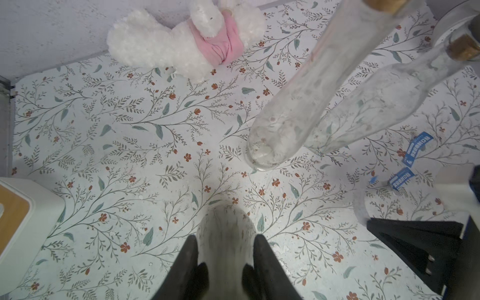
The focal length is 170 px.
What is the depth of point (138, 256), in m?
0.326
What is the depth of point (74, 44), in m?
0.432
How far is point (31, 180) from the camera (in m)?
0.360
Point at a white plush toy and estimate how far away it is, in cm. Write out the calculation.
Position in the image: (209, 40)
Edges: (112, 56), (266, 27)
Size in pixels = √((266 − 112)² + (56 − 27)²) = 157 px
Real size ≈ 30.6 cm
Distance from the camera = focal length × real size / size in pixels = 170 × 30.6 / 157 = 33.1 cm
